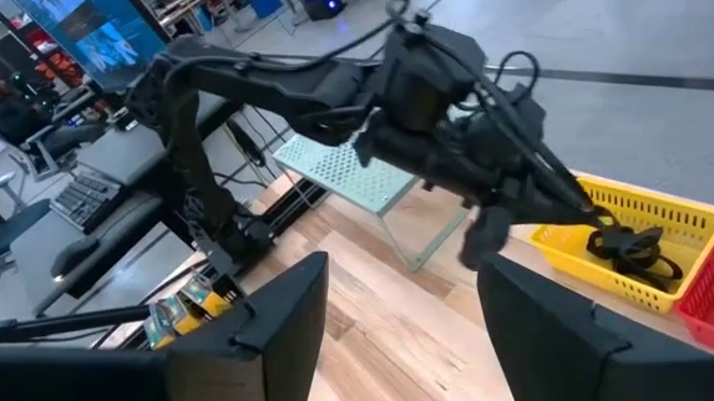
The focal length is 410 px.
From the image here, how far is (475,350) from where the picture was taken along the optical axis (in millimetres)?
462

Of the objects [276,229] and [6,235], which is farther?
[6,235]

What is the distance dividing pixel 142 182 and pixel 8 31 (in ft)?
13.015

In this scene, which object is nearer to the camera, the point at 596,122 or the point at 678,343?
the point at 678,343

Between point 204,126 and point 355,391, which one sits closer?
point 355,391

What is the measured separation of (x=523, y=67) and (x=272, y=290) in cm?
258.3

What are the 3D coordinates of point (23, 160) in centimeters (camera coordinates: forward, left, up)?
(314.1, 256.8, 31.2)

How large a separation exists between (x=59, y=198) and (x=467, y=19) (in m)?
3.022

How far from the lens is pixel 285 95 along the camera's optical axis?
36.9 cm

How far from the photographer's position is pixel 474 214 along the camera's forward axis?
60.7 cm

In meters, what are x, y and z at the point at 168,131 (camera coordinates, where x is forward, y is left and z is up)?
(0.508, 0.235, 0.087)

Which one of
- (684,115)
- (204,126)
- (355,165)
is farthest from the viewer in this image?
(684,115)

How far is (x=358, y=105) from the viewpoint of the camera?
0.348m

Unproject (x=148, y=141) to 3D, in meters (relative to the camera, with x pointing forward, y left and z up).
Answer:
(1.155, 0.590, 0.168)

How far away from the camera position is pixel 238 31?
570.4 cm

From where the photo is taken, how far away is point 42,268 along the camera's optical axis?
1055 mm

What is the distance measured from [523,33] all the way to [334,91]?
108.92 inches

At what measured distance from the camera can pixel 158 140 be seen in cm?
112.0

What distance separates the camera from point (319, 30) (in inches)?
178.23

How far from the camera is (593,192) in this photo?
0.480 meters

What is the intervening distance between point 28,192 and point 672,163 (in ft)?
12.838

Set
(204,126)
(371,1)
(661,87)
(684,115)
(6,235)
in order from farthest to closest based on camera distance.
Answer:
(371,1) > (6,235) > (661,87) > (684,115) > (204,126)

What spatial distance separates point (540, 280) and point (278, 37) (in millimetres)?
5479
